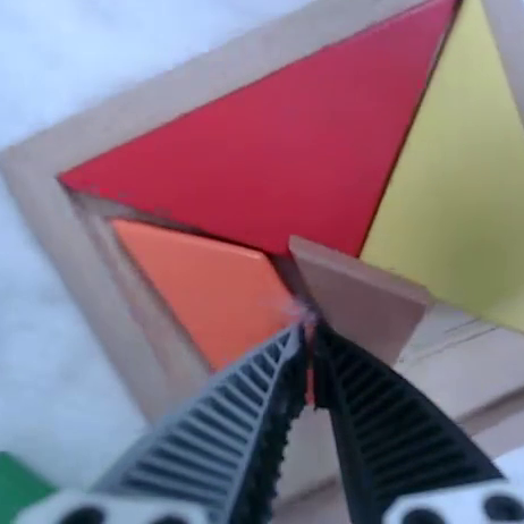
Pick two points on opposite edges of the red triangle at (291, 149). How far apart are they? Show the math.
Actual size ≈ 4.2 cm
Edge pixels: (257, 79), (340, 250)
Size in pixels = √((340 − 257)² + (250 − 79)²) = 190 px
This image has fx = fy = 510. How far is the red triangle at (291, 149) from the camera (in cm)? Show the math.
Distance from the camera = focal length × actual size ÷ size in pixels = 510 × 4.2 ÷ 190 = 11.3 cm
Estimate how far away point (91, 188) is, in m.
0.113
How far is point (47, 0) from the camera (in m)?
0.112
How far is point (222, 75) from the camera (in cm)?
11.2
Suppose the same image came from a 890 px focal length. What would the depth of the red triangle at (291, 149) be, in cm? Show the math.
Distance from the camera = focal length × actual size ÷ size in pixels = 890 × 4.2 ÷ 190 = 19.7 cm
